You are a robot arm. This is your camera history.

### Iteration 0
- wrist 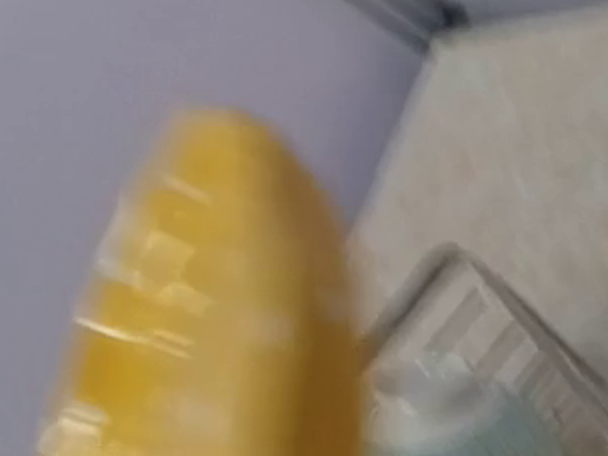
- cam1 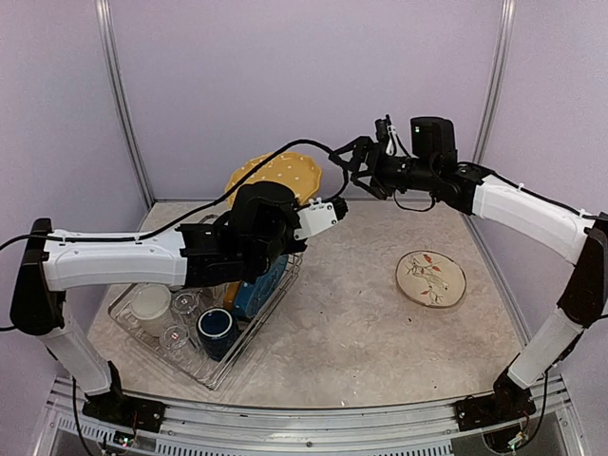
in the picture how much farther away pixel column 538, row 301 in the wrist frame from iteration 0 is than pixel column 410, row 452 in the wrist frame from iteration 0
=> Estimated 153 mm.
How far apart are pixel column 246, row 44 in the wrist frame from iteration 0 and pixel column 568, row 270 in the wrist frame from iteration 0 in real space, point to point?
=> 351 mm

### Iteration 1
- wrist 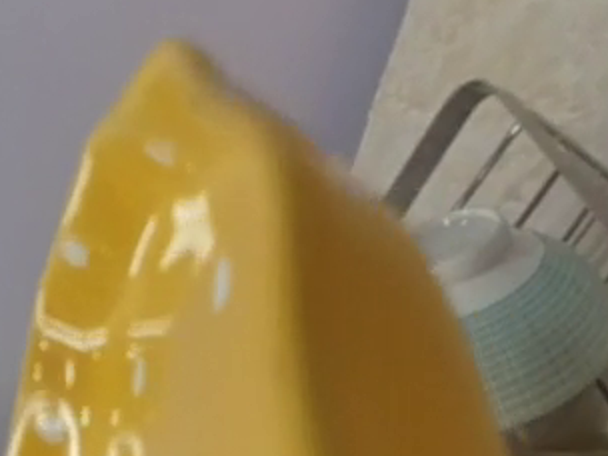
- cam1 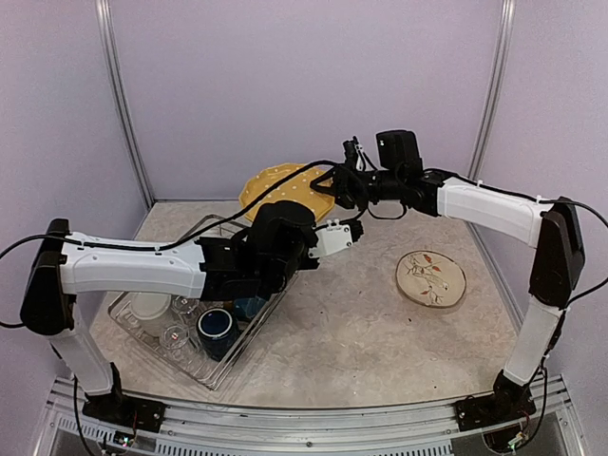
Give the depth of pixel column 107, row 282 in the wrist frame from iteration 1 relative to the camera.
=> I'd estimate 195 mm.
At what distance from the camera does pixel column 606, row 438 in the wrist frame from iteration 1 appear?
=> Depth: 442 mm.

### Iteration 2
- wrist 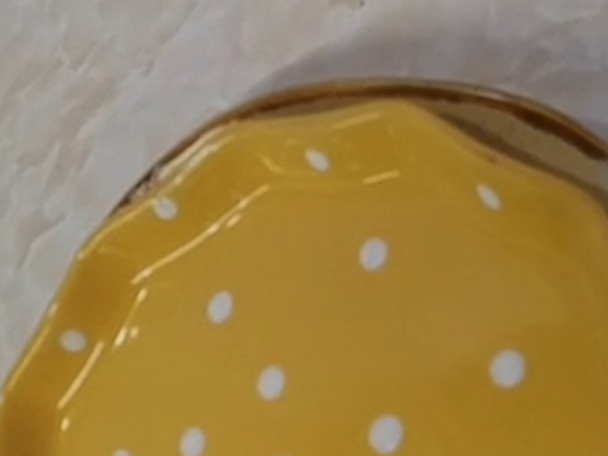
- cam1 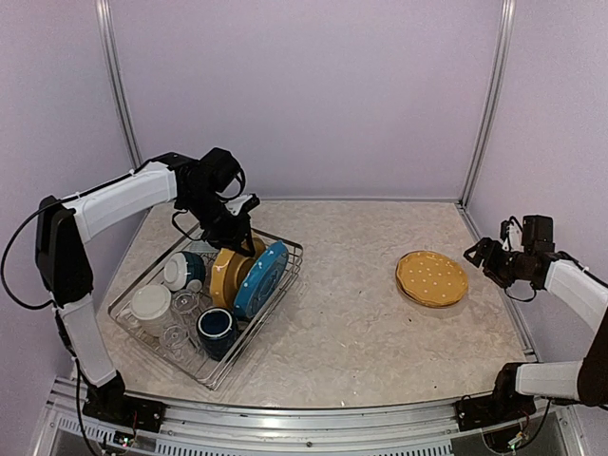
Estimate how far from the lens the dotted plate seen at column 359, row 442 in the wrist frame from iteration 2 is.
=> 216 mm.
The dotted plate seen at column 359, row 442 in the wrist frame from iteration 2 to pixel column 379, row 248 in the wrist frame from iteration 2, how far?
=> approx 43 mm
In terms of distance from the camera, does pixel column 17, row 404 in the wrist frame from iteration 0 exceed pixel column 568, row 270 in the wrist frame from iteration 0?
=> Yes
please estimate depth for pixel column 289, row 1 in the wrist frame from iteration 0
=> 837 mm, roughly.
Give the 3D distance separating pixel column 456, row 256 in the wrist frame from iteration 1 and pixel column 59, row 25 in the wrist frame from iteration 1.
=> They're about 395 mm apart.
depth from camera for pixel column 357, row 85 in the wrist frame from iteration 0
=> 872 mm or so.
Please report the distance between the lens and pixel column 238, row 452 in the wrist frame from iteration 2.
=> 235 mm, roughly.
